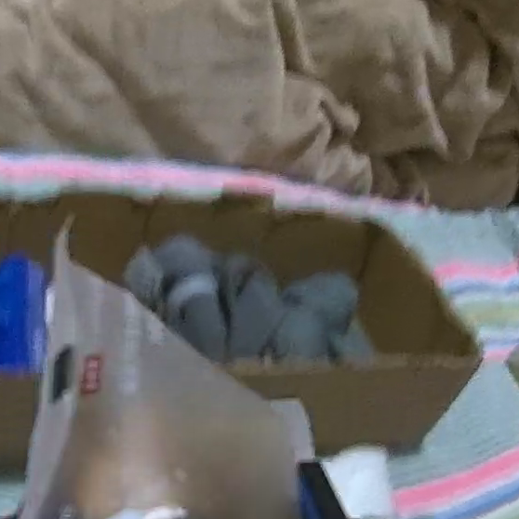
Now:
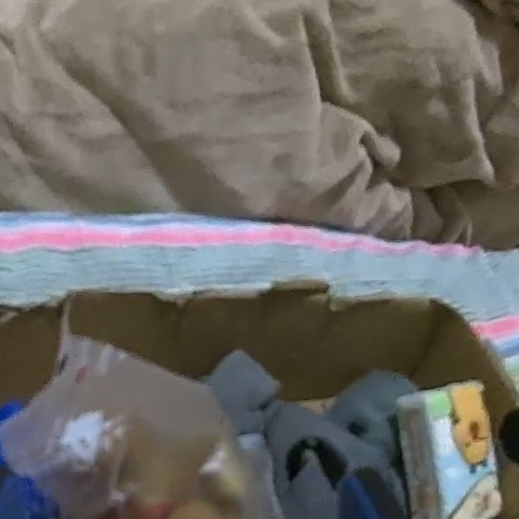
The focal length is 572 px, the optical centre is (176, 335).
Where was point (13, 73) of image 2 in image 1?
[27, 41]
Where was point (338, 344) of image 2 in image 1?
[286, 250]
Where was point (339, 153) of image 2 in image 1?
[300, 113]
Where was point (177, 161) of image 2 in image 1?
[160, 117]
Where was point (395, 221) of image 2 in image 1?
[356, 181]
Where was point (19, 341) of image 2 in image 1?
[22, 229]
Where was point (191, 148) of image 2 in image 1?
[172, 106]
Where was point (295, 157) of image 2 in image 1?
[261, 115]
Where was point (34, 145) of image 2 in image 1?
[42, 100]
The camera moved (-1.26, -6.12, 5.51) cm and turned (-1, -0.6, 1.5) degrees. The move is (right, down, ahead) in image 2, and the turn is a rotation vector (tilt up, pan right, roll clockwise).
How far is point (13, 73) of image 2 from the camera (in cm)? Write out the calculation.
Same point in image 1: (27, 41)
Lens distortion: too large to triangulate
Depth by eye ≈ 32.0 cm
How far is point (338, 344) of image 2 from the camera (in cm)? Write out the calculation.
Same point in image 1: (286, 250)
Lens distortion: small
Corrected for the turn = (286, 250) rotated by (1, 0.6, -1.5) degrees = (290, 237)
Shift in y = 237 − 344 = -107 px
Pixels from centre = 237 − 335 = -98 px
Depth = (focal length × move down − pixels from centre × move ahead) / shift = (572 × (-6.12) − (-98) × 5.51) / (-107) = (-3500.64 − (-539.98)) / (-107) = -2960.66 / (-107) = 27.7 cm
